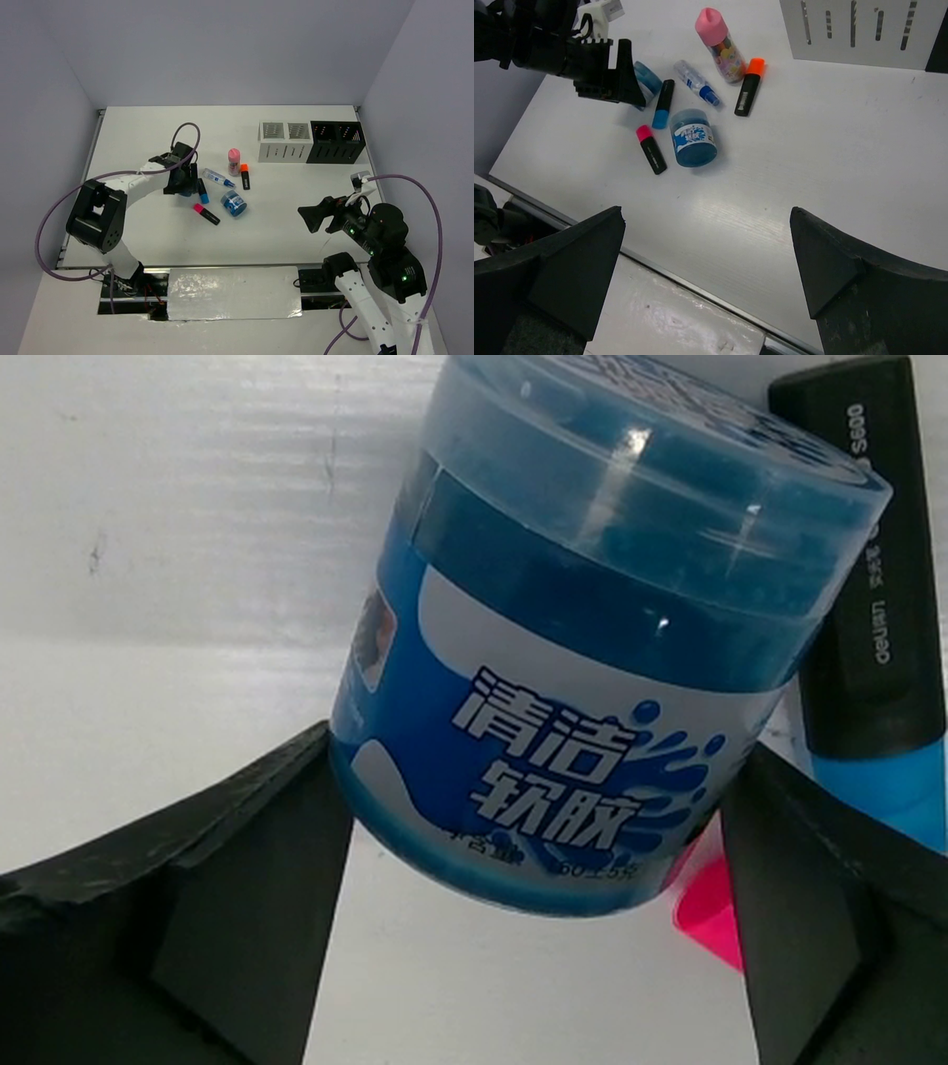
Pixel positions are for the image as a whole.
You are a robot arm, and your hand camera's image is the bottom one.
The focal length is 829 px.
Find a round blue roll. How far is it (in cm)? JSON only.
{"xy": [602, 650], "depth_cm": 10.0}
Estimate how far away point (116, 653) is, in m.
0.168
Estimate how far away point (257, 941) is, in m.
0.100
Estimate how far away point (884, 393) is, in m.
0.135
